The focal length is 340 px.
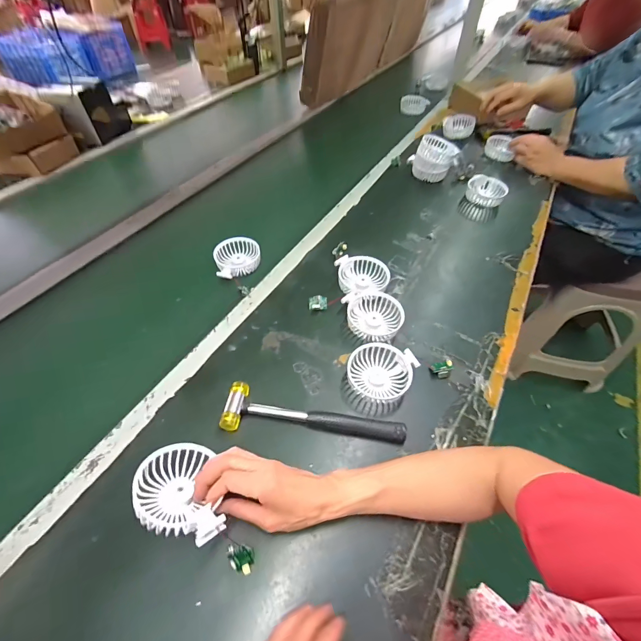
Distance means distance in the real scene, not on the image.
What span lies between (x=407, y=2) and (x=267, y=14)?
1.895ft

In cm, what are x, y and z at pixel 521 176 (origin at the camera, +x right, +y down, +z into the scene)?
(53.7, -38.4, 89.7)

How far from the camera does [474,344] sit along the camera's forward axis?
1.783 ft

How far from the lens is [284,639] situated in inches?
11.05

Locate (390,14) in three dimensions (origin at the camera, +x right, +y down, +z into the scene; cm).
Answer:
(24.4, -106.8, 117.2)

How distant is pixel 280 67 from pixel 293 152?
2.175 feet

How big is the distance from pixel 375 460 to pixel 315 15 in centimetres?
116.3

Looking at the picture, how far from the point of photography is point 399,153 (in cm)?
91.3

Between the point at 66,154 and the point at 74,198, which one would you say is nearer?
the point at 66,154

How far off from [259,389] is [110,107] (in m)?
1.060

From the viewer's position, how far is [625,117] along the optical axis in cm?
75.0

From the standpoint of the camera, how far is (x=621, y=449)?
1.106 metres

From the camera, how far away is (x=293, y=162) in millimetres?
1098

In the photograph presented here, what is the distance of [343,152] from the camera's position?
127.0 centimetres

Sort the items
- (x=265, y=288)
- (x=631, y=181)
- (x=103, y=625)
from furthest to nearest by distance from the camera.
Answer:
1. (x=631, y=181)
2. (x=265, y=288)
3. (x=103, y=625)

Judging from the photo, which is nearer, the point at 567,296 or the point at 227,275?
the point at 227,275

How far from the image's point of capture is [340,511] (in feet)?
1.164

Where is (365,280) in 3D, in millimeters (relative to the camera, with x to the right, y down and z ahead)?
(82, -73, 608)

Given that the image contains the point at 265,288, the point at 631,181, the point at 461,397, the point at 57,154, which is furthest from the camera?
the point at 57,154

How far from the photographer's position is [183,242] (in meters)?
0.726

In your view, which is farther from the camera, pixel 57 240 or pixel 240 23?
pixel 240 23

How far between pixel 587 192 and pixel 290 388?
908 mm

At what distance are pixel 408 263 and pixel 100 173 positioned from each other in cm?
106.3
